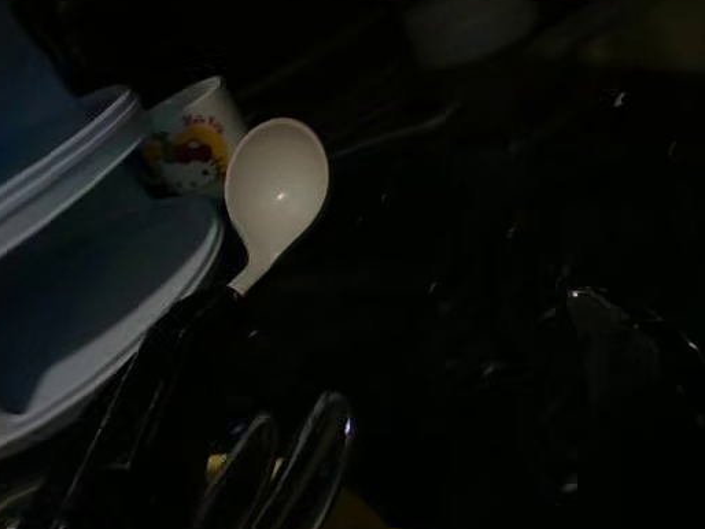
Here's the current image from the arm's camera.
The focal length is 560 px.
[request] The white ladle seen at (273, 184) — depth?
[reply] about 33.9 cm
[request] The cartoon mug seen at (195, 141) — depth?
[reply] about 41.2 cm
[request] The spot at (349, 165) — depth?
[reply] about 40.2 cm
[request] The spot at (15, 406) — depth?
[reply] about 29.9 cm
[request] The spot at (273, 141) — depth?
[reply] about 33.9 cm
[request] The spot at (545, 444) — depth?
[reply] about 18.0 cm
